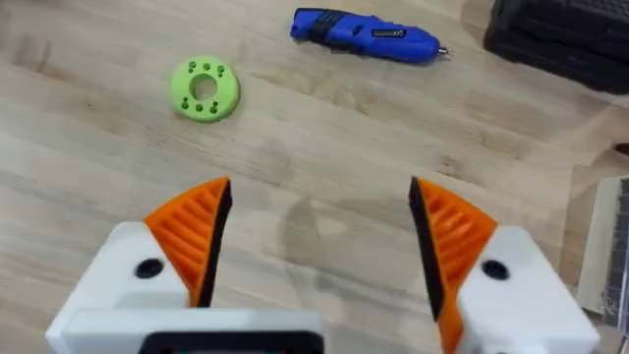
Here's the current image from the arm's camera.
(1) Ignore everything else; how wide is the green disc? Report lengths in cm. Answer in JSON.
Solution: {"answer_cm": 9.1}
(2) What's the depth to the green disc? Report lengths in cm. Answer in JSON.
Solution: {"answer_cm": 48.0}
